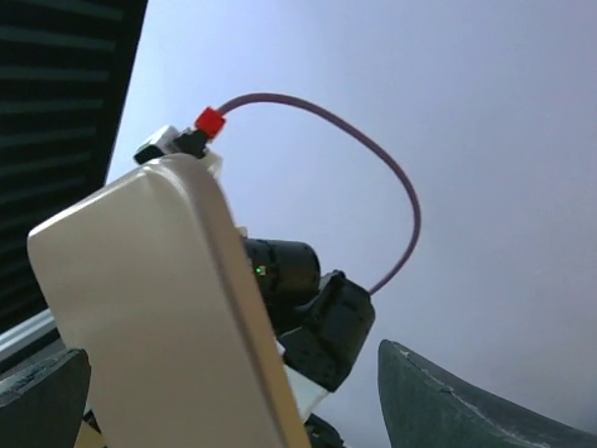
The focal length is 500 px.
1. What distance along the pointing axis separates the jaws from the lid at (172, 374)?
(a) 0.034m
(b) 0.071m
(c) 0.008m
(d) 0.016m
a
